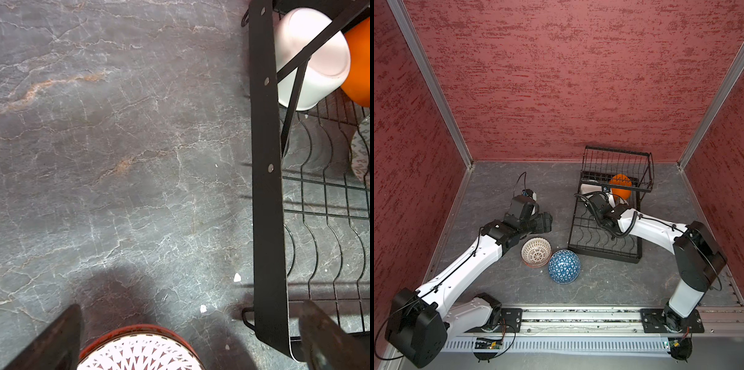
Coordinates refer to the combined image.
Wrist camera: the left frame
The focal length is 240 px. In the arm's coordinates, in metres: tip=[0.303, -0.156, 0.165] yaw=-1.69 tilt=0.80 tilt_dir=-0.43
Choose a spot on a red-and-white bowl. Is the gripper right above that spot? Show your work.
Red-and-white bowl: pixel (144, 366)
Where the gripper would land: (140, 280)
Offset right in the image ≈ 0.003 m
Offset up in the image ≈ -0.058 m
Image right, in the arm's axes = (cos(yaw), sin(yaw)) = (cos(-1.69), sin(-1.69)) = (-0.119, -0.993)
Image up, in the arm's axes = (-sin(yaw), cos(yaw)) = (0.993, -0.119)
Move = offset right * image right + offset up * image up = 0.003 * (-0.119, -0.993) + (-0.058) * (0.993, -0.119) = (-0.058, 0.004) m
Goal = tip + move = (0.303, -0.156) + (-0.058, 0.004) = (0.245, -0.152) m
Length of the move = sqrt((-0.058)^2 + 0.004^2) = 0.058 m
Lined up (within 0.02 m)? 0.058 >= 0.02, so no
